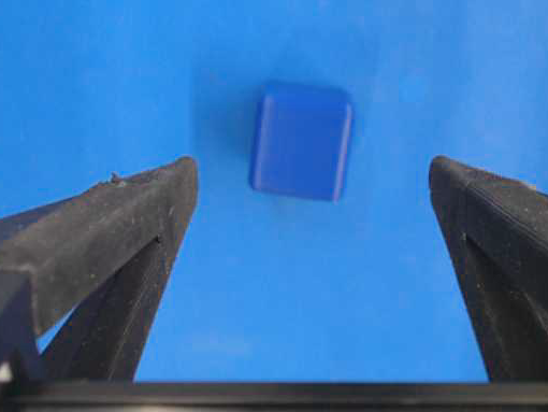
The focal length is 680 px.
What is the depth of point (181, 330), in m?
0.329
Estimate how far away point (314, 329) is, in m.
0.332
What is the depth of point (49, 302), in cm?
9.4
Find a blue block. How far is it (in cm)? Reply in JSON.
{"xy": [300, 141], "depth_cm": 27.6}
